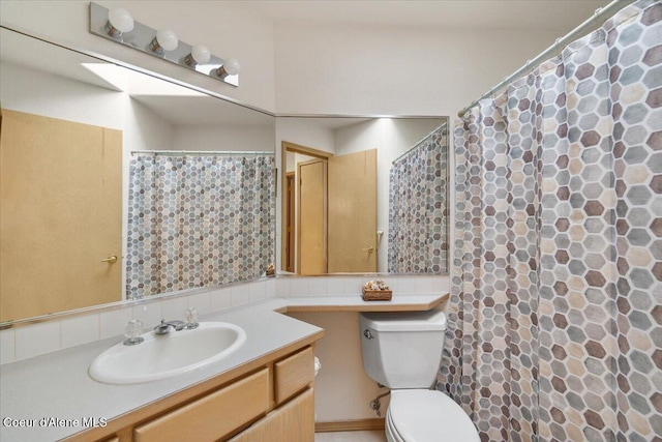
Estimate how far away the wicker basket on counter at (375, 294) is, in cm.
147.9
